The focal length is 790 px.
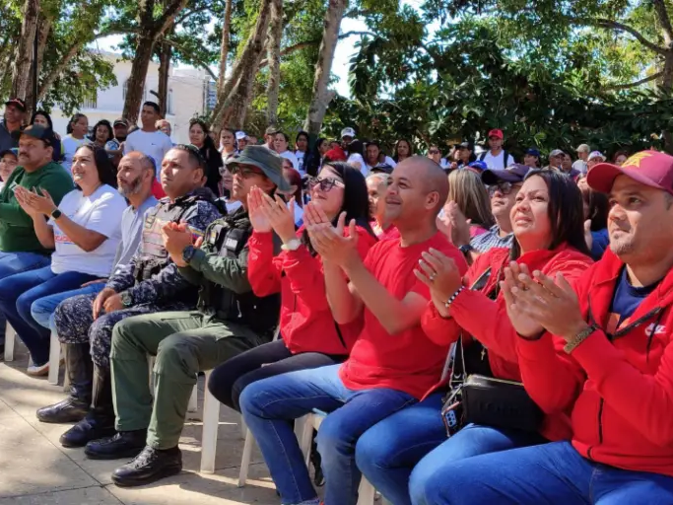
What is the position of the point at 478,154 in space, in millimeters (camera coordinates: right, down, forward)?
(2692, -1860, 14956)

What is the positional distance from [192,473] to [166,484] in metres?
0.18

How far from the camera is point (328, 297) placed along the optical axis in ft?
11.5

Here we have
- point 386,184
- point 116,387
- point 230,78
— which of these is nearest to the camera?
point 386,184

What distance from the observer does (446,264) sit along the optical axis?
8.90 feet

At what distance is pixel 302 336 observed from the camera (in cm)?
391

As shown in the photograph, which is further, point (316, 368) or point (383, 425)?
point (316, 368)

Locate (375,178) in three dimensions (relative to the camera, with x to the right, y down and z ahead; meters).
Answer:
(0.24, -0.45, 4.79)

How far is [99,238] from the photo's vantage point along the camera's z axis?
17.7 feet

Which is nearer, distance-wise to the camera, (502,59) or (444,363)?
(444,363)

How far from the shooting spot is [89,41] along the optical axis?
17.6 m

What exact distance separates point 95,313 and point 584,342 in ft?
11.1

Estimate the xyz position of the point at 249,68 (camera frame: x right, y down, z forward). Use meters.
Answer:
(-1.64, -3.49, 14.96)

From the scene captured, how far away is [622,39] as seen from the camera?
82.6 feet

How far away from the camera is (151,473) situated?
389 centimetres

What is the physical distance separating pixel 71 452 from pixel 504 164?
10.4m

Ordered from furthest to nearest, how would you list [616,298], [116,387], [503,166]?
1. [503,166]
2. [116,387]
3. [616,298]

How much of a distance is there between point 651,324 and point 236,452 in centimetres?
275

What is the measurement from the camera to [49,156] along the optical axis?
614 centimetres

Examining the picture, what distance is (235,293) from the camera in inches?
170

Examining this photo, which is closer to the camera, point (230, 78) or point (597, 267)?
point (597, 267)

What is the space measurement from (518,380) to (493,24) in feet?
63.4

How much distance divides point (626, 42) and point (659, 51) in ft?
13.8
